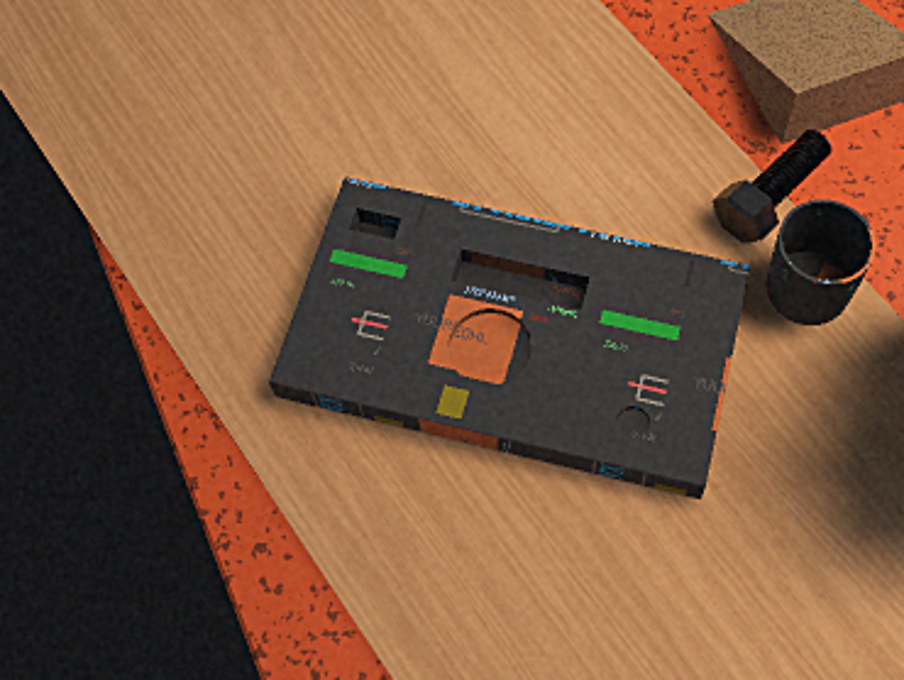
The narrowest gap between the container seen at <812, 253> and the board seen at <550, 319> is 0.008 meters.
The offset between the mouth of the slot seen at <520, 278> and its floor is 0.012 meters.
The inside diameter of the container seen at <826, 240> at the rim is 0.037 meters.
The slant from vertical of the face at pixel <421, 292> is 90 deg.
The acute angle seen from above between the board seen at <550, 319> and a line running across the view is 16 deg.
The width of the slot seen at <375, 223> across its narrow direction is 0.011 meters.
